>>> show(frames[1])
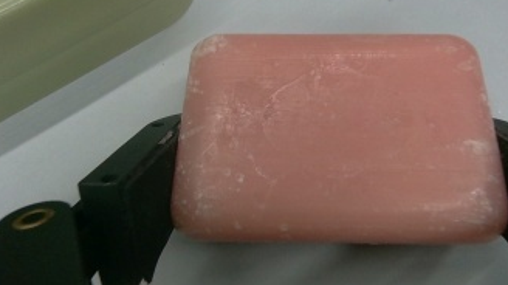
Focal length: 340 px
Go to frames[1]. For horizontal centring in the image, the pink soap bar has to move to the left.
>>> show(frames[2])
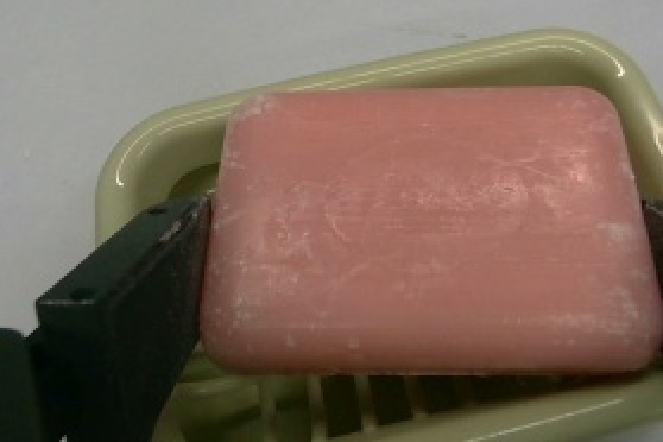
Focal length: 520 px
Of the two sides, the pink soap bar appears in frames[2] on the right.
